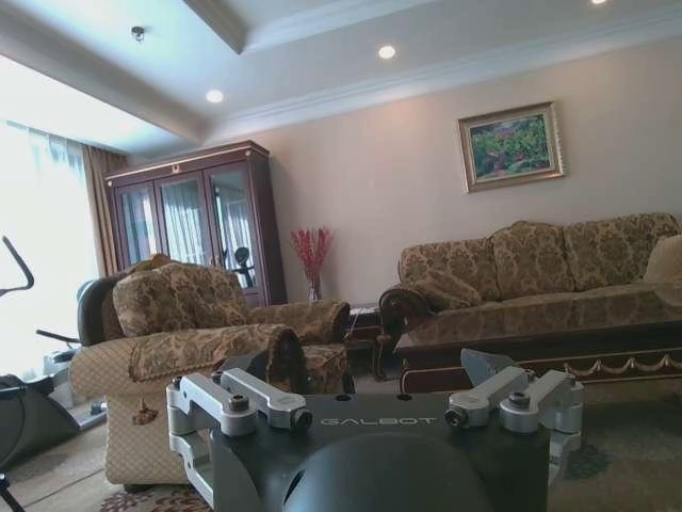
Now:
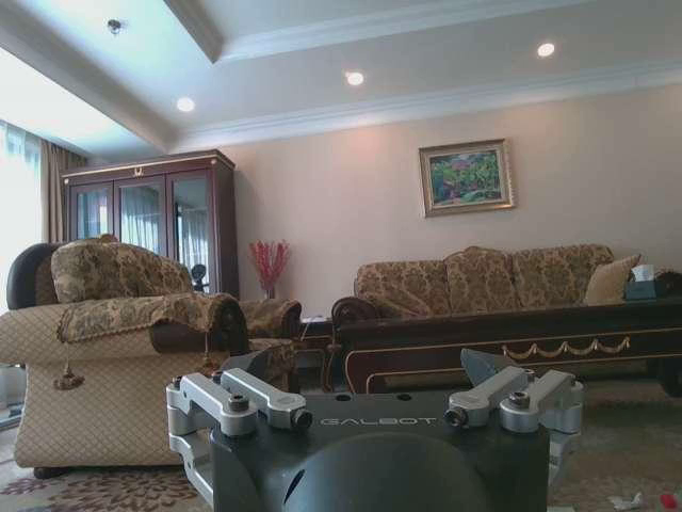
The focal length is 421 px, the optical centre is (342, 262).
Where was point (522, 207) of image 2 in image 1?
[573, 175]
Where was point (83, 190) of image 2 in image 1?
[126, 191]
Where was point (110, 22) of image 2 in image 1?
[134, 30]
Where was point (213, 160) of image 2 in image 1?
[248, 151]
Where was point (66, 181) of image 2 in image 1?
[109, 184]
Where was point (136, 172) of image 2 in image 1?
[174, 169]
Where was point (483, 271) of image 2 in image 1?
[532, 248]
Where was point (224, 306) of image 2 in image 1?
[280, 339]
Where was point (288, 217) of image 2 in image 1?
[326, 201]
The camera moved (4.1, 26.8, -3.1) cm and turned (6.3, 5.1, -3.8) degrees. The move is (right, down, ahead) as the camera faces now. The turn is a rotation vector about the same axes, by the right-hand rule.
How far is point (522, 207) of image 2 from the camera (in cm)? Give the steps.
Match in image 1: (573, 175)
Lens distortion: small
With the camera's turn undone = (573, 175) rotated by (-6.3, -5.1, 3.8) degrees = (527, 238)
Disparity in y = 238 − 207 = 31 px
Pixels from centre = 238 − 262 = -24 px
Depth = (focal length × move down − pixels from centre × move ahead) / disparity = (421 × 26.8 − (-24) × (-3.1)) / 31 = (11282.8 − 74.4) / 31 = 11208.4 / 31 = 361.6 cm
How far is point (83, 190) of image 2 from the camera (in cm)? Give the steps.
Match in image 1: (126, 191)
Lens distortion: small
With the camera's turn undone = (126, 191) rotated by (-6.3, -5.1, 3.8) degrees = (84, 220)
Disparity in y = 220 − 190 = 30 px
Pixels from centre = 220 − 262 = -42 px
Depth = (focal length × move down − pixels from centre × move ahead) / disparity = (421 × 26.8 − (-42) × (-3.1)) / 30 = (11282.8 − 130.2) / 30 = 11152.6 / 30 = 371.8 cm
